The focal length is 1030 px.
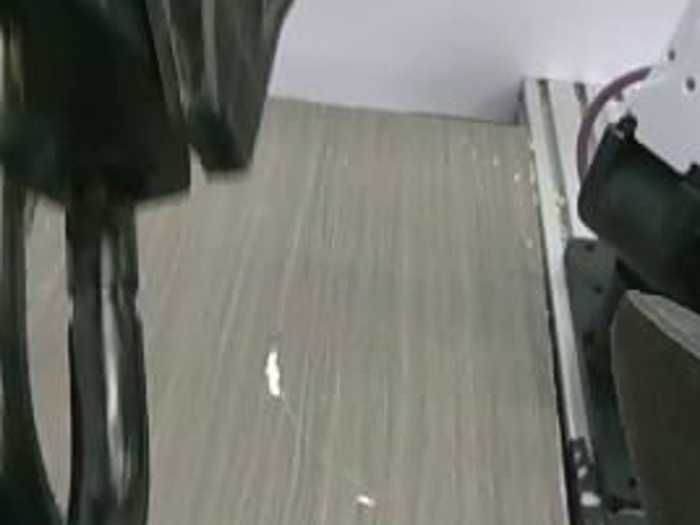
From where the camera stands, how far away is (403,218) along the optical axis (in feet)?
2.176

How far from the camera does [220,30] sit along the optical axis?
0.355 ft

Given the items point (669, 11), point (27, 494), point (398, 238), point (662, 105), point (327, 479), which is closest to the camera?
point (27, 494)

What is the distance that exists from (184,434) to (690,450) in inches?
16.30

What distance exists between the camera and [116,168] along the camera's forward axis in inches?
4.85

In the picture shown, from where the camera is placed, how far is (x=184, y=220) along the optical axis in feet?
2.108

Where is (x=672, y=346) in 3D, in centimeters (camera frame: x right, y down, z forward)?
(3.9, 1.0, 12.7)

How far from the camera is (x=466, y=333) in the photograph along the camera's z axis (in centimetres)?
58.8

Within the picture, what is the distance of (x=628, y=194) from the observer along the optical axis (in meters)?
0.489

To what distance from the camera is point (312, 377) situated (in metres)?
0.550

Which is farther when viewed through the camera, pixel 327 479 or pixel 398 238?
pixel 398 238

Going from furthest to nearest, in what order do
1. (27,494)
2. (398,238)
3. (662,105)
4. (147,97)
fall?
(398,238) → (662,105) → (147,97) → (27,494)

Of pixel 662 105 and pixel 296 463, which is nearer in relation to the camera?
pixel 662 105

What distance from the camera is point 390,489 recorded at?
0.499 metres

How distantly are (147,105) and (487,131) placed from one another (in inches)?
25.91

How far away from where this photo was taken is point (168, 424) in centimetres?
51.5

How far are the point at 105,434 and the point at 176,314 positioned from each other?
47.7 cm

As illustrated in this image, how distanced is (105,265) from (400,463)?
406 mm

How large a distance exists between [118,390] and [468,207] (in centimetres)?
58.1

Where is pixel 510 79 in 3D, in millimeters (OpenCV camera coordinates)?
(130, -148, 823)

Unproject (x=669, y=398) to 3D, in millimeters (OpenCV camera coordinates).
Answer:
(39, 17, 128)

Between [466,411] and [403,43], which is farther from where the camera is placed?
[403,43]

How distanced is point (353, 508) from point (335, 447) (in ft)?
0.119
